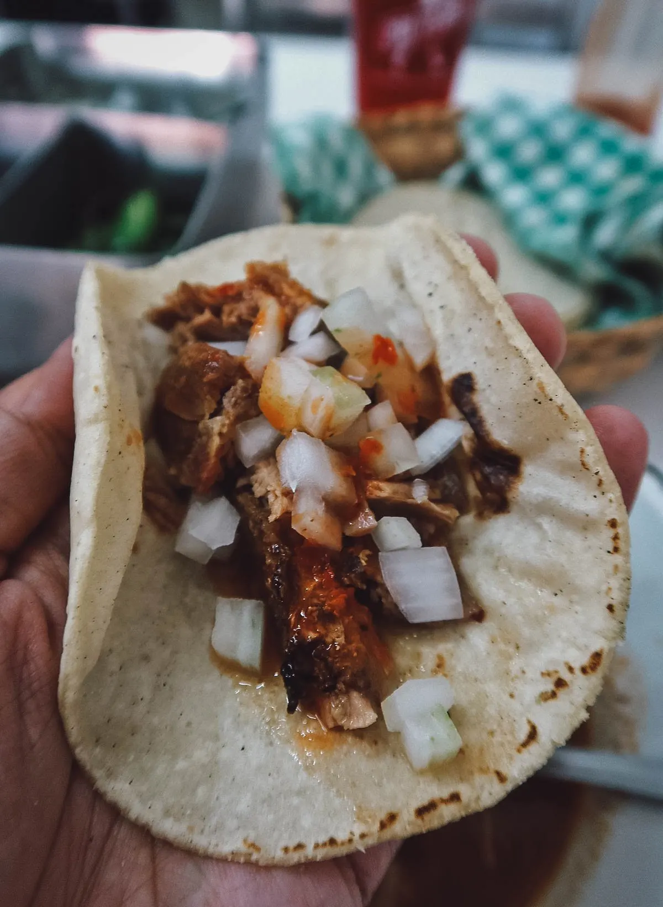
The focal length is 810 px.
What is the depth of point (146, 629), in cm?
16.0
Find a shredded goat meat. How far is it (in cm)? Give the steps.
Pixel: (229, 305)
Edge pixels: (153, 323), (304, 287)
Apparent span = √((304 - 153)² + (323 - 287)²) = 155 px
True span ≈ 3.5 cm
Depth = focal length · true span / apparent span = 810 · 3.5 / 155 = 18.3 cm
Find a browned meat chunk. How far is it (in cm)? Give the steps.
Pixel: (315, 619)
Edge pixels: (252, 495), (357, 725)
Apparent span = √((357 - 252)² + (725 - 495)²) = 253 px
True span ≈ 4.9 cm
Depth = focal length · true span / apparent span = 810 · 4.9 / 253 = 15.7 cm
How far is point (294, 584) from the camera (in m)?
0.160
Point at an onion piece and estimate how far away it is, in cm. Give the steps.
Pixel: (422, 584)
Edge pixels: (381, 551), (459, 619)
Apparent span = √((459 - 381)² + (619 - 551)²) = 103 px
True span ≈ 2.0 cm
Depth = focal length · true span / apparent span = 810 · 2.0 / 103 = 15.7 cm
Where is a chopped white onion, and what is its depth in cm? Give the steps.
Pixel: (309, 397)
Edge pixels: (261, 386), (361, 410)
Apparent span = √((361 - 261)² + (410 - 386)²) = 103 px
True span ≈ 2.0 cm
Depth = focal length · true span / apparent span = 810 · 2.0 / 103 = 15.7 cm
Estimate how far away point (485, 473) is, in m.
0.166
